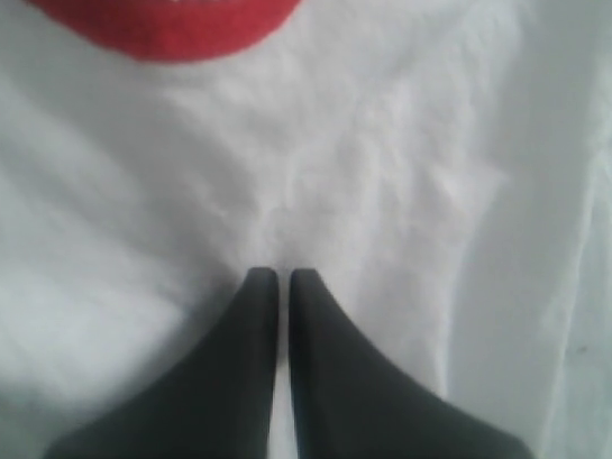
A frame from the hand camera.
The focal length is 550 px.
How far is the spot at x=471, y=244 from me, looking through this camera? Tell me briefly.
Depth: 17.6 centimeters.

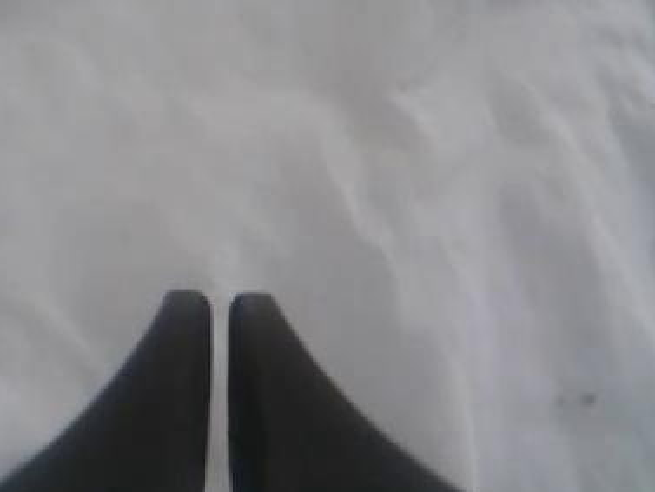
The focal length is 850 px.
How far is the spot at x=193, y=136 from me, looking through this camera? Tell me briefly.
Depth: 18.5 centimeters.

